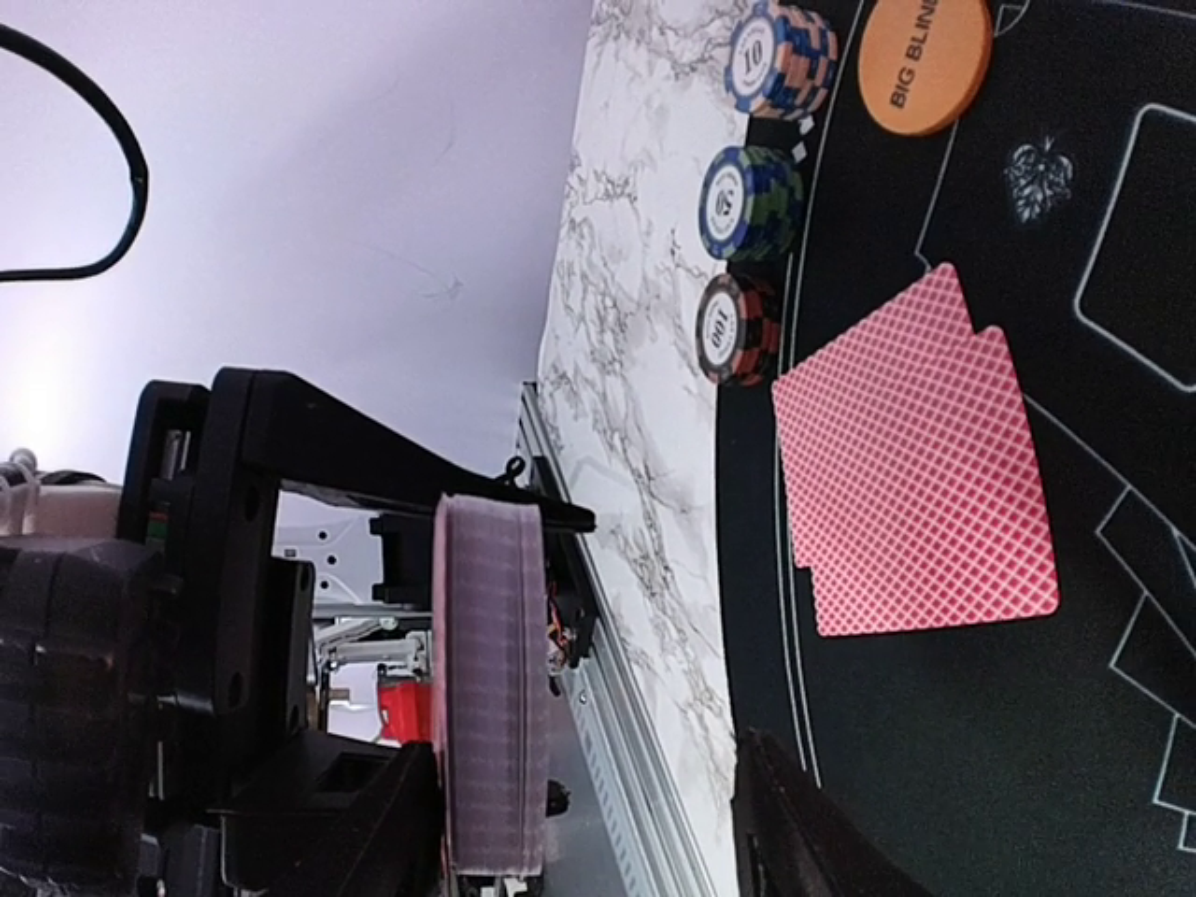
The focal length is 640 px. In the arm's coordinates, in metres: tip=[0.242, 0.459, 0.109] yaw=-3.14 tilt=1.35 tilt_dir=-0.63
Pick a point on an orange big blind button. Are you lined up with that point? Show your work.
Orange big blind button: at (924, 47)
Spot straight below the gripper: (589, 769)
Offset right in the image ≈ 0.016 m
Offset up in the image ≈ 0.154 m
Image right, in the arm's axes = (cos(yaw), sin(yaw)) = (cos(-3.14), sin(-3.14)) = (-1.000, -0.002)
Image up, in the arm's axes = (-sin(yaw), cos(yaw)) = (0.002, -1.000)
Move = offset right * image right + offset up * image up = 0.016 * (-1.000, -0.002) + 0.154 * (0.002, -1.000) = (-0.016, -0.154) m
New position = tip + move = (0.242, 0.459) + (-0.016, -0.154) = (0.226, 0.305) m
Length of the move = sqrt((-0.016)^2 + (-0.154)^2) = 0.155 m
Lined up (within 0.02 m)? 0.155 >= 0.02, so no
